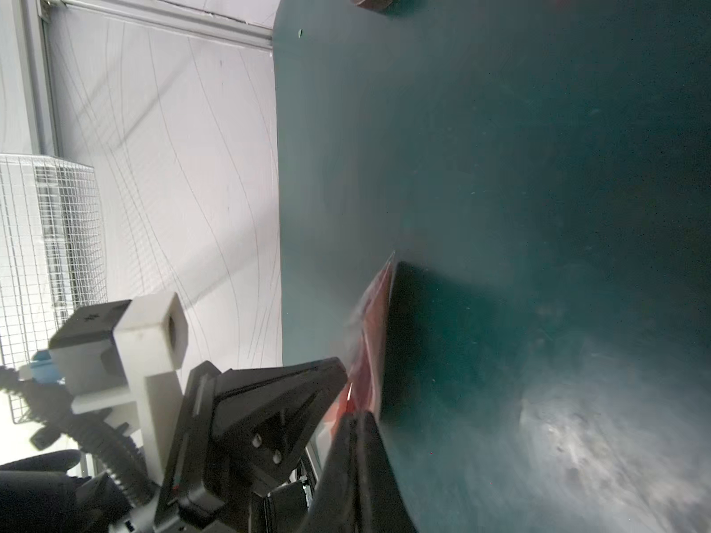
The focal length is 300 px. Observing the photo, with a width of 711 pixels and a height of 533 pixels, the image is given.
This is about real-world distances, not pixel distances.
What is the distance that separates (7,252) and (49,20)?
370 mm

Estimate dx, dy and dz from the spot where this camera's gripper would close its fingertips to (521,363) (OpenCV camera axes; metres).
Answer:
(0.074, -0.009, 0.045)

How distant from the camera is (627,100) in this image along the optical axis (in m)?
0.101

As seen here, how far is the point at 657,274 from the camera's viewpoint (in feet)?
0.317

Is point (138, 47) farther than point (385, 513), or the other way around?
point (138, 47)

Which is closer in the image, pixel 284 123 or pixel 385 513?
pixel 385 513

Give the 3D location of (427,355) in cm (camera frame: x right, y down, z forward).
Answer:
(4.7, 5.5, 20.0)

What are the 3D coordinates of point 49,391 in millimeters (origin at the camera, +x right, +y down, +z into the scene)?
(-141, 54, 134)

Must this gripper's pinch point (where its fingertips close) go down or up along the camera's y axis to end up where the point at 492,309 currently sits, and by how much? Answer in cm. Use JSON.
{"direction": "up", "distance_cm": 3.0}

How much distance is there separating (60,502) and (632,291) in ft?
0.873

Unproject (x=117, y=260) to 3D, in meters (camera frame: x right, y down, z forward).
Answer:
(-0.466, -0.011, 0.567)

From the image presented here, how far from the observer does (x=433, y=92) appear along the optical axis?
18.4 centimetres

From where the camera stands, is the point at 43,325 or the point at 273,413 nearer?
the point at 273,413

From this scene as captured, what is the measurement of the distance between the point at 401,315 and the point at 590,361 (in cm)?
12.3

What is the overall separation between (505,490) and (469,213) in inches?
5.14

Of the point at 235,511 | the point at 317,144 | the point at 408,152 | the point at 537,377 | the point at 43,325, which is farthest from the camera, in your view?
the point at 43,325

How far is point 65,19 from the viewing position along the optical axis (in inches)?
19.26

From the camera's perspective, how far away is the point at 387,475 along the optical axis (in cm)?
7.0

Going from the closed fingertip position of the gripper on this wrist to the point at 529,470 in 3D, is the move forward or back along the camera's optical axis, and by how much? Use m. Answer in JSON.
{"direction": "forward", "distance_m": 0.043}

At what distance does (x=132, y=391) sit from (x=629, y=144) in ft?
0.717

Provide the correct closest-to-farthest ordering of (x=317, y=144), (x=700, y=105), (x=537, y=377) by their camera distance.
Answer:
1. (x=700, y=105)
2. (x=537, y=377)
3. (x=317, y=144)

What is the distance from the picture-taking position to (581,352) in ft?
0.384

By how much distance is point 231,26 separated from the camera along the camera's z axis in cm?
57.2

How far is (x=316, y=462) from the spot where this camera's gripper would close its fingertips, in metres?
0.450

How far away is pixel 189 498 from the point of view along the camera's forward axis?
140 millimetres

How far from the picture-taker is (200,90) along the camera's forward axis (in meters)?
0.576

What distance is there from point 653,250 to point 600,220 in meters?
0.017
